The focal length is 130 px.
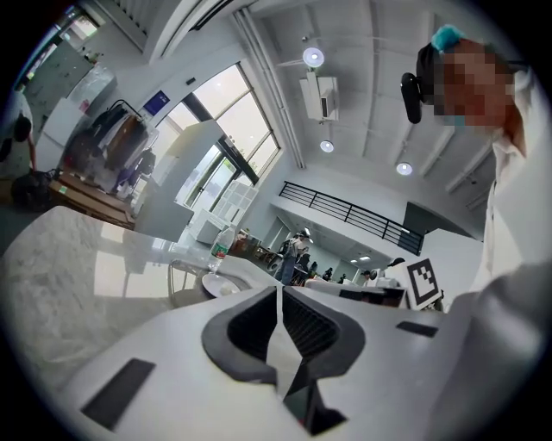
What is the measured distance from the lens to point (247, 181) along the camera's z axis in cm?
444.1

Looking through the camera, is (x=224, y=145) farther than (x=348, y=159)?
No

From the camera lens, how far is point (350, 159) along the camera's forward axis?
509.1cm

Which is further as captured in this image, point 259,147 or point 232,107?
point 259,147

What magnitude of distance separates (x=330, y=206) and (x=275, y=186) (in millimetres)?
2349

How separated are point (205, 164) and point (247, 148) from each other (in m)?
1.525

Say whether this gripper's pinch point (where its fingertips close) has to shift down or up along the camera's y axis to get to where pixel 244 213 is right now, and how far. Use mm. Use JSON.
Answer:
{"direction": "up", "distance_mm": 229}

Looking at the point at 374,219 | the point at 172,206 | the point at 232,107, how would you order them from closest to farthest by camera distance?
the point at 172,206 < the point at 232,107 < the point at 374,219

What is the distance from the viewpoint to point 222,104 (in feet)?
8.327

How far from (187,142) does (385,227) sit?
18.480 feet

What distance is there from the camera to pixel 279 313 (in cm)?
48.7

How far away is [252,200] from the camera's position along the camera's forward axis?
312.9 cm

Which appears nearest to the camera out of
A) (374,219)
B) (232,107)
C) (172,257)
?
(172,257)

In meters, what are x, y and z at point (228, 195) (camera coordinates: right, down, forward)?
(-1.321, -0.687, 3.349)

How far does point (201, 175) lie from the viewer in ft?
9.923

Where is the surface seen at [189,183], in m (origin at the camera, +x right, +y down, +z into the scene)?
(-2.237, -0.948, 2.841)

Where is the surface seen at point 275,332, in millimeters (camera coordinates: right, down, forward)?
(-7, 367, 343)

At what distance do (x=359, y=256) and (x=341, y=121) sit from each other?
5.614 meters

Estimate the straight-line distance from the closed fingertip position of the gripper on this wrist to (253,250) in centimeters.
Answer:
515.0

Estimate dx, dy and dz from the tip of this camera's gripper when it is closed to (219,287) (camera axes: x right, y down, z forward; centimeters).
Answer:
(-22.6, 19.8, 32.0)

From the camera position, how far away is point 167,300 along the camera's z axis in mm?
227

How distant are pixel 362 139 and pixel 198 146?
544.0 centimetres

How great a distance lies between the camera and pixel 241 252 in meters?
4.005

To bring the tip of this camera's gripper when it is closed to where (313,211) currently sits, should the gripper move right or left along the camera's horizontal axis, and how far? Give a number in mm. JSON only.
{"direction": "right", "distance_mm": 1303}

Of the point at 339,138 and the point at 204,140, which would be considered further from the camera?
the point at 339,138

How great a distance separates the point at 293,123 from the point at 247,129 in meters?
1.951

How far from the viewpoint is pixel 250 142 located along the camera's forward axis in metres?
3.880
